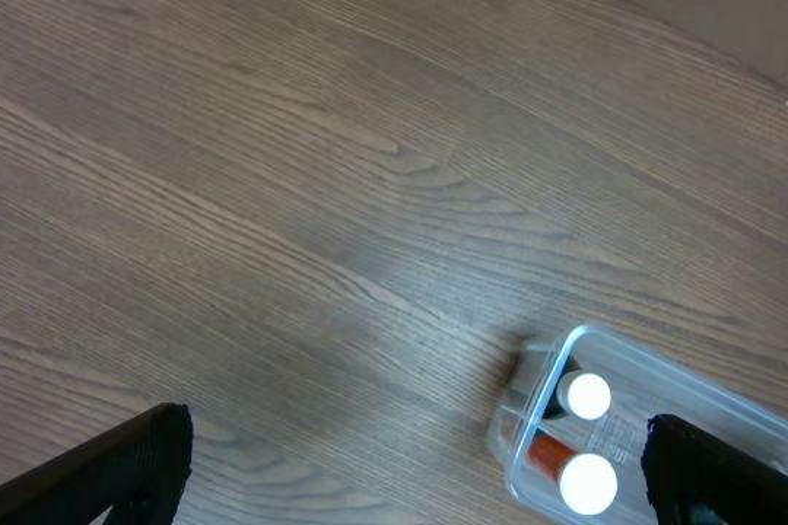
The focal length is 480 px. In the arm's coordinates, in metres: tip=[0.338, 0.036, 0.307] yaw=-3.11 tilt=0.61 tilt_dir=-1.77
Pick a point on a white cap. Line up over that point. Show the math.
White cap: pixel (587, 476)
Going straight down, the gripper lands at: (356, 351)
Gap right in the picture ≈ 0.133 m
Gap up in the picture ≈ -0.065 m
Picture right, in the arm's axes = (cos(yaw), sin(yaw)) = (cos(-3.11), sin(-3.11)) = (-1.000, -0.032)
Picture up, in the arm's axes = (-sin(yaw), cos(yaw)) = (0.032, -1.000)
Move = gap right × picture right + gap up × picture up = 0.133 × (-1.000, -0.032) + (-0.065) × (0.032, -1.000) = (-0.135, 0.061) m
New position = tip + move = (0.338, 0.036) + (-0.135, 0.061) = (0.203, 0.097) m
Length of the move = √((-0.135)² + 0.061²) = 0.148 m
Lined up before the move (within 0.02 m)? 0.148 ≥ 0.02, so no
